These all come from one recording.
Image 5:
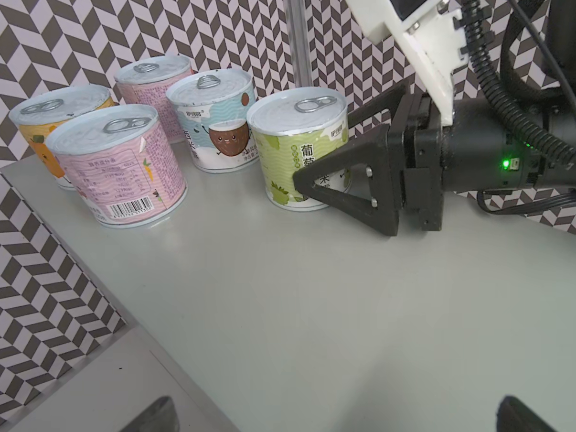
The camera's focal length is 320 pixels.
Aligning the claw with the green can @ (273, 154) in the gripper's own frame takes 37 millimeters to the left and 30 millimeters up.
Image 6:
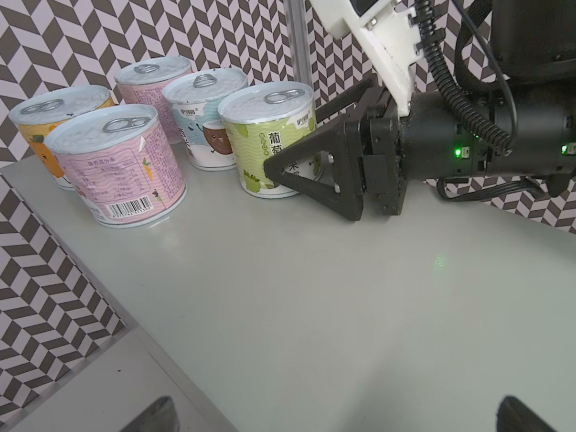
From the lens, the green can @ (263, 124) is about 229 millimeters away.
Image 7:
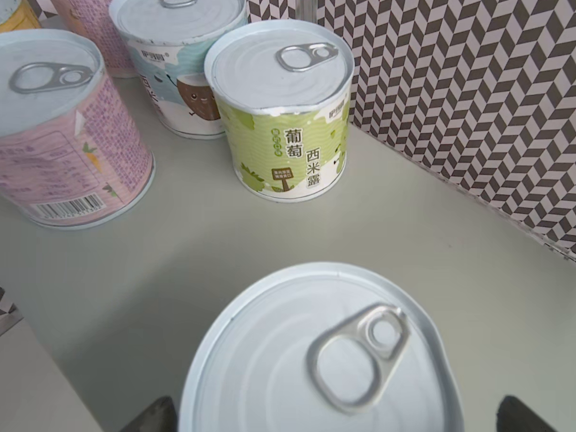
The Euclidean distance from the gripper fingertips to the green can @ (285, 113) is 116 millimeters.
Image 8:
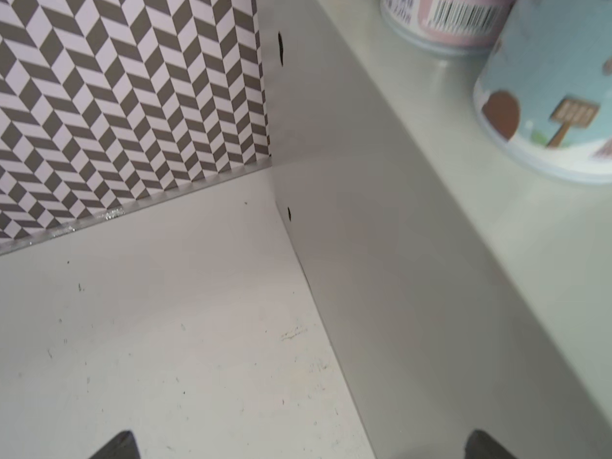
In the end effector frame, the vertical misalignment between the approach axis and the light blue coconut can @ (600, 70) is 92 millimeters up.
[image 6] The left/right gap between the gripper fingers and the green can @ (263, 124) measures 45 millimeters to the left.
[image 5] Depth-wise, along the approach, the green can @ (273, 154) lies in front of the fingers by 166 millimeters.
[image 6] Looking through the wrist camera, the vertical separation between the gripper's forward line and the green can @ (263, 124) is 47 millimeters up.
